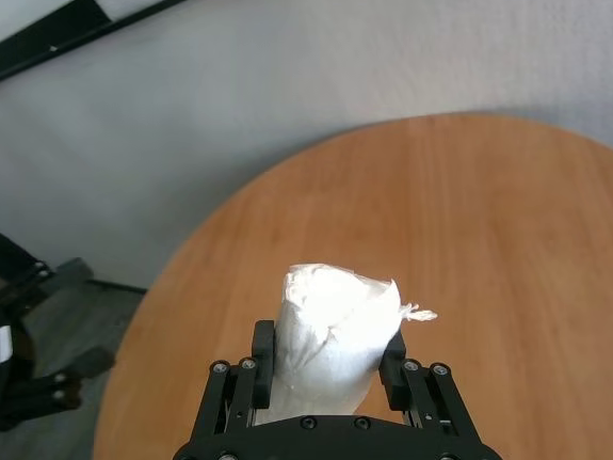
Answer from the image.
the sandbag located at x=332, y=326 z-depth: 0.141 m
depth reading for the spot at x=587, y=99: 0.458 m
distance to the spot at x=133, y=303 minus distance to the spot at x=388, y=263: 1.442 m
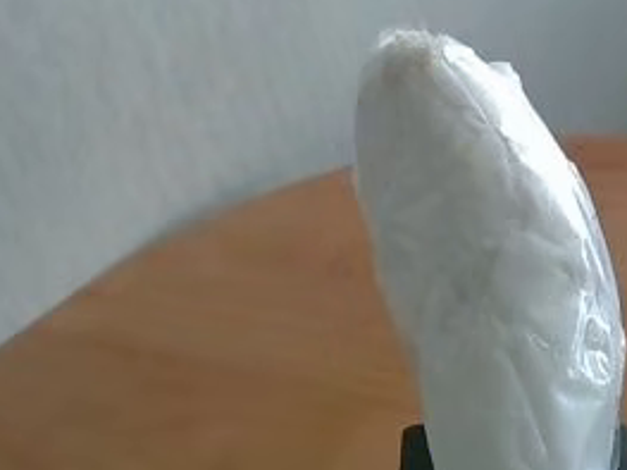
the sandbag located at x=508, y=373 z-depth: 0.147 m
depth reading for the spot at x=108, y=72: 0.584 m
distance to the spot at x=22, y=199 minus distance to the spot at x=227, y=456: 0.116 m
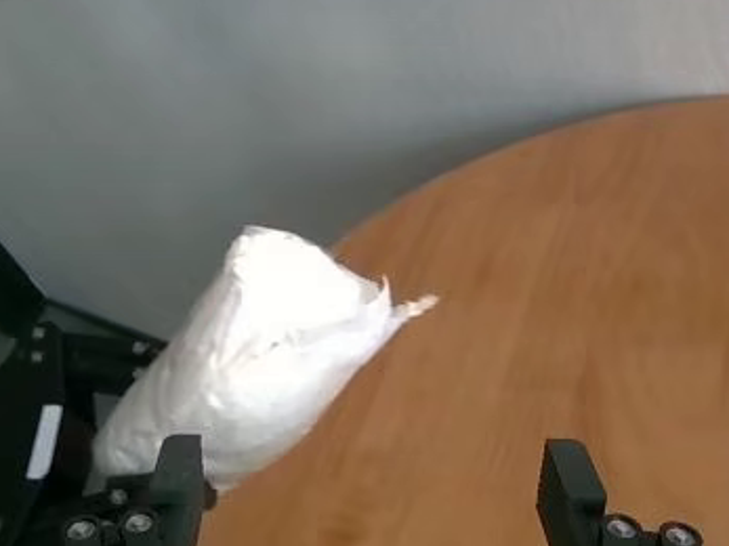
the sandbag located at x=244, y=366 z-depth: 0.218 m
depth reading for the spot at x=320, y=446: 0.537 m
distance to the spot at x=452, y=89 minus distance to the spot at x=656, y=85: 0.138 m
